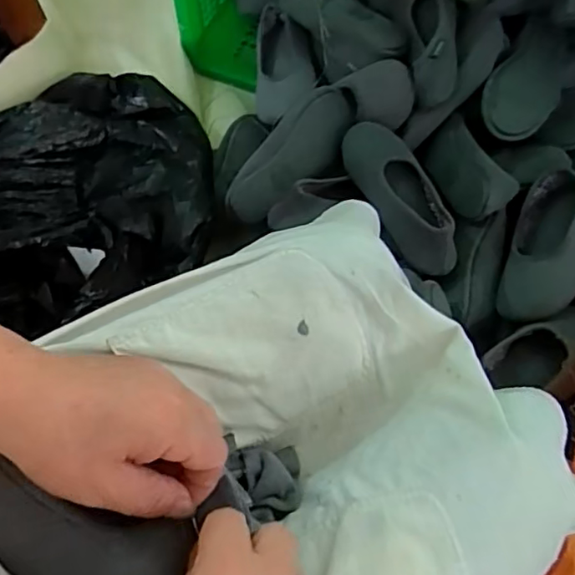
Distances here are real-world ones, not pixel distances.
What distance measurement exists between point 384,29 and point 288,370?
67.5 cm

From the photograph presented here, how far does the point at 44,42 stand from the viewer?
75.9cm

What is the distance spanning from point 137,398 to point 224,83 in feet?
2.812

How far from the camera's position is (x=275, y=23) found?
3.177ft

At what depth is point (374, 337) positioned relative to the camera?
1.366 feet

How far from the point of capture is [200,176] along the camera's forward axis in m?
0.793

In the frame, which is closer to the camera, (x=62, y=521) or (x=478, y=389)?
(x=62, y=521)

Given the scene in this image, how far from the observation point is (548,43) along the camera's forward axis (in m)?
0.882

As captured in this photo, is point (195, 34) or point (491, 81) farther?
point (195, 34)

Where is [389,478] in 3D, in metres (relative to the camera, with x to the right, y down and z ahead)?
(0.063, 0.118, 0.365)

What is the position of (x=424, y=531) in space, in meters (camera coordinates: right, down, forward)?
(0.078, 0.140, 0.338)

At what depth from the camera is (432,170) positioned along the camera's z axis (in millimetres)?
846

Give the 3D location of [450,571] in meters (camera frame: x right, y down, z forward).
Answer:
(0.092, 0.161, 0.335)

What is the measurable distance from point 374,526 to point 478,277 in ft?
1.592

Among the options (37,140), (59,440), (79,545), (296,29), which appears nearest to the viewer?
(59,440)

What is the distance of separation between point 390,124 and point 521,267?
0.880ft

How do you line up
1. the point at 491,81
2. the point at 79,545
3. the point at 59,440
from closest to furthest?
the point at 59,440
the point at 79,545
the point at 491,81

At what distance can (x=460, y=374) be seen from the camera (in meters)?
0.416

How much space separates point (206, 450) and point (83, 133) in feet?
1.806

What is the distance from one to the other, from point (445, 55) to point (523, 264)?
0.299m

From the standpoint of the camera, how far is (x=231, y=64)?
1048 mm

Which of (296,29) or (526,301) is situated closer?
(526,301)

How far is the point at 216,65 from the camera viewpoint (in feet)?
3.428
